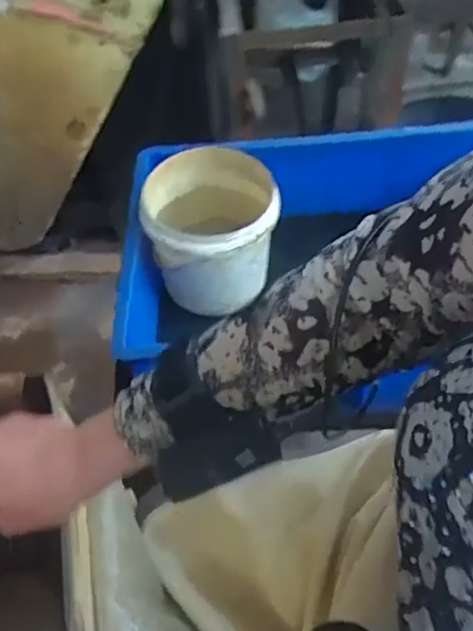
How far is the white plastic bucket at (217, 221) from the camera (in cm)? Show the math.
Edge pixels: (209, 145), (209, 316)
True size ≈ 21.1 cm
Apparent size = 316 − 145 = 171 px
Focal length ≈ 630 px
Depth = focal length × true size ÷ apparent size = 630 × 21.1 ÷ 171 = 77.7 cm
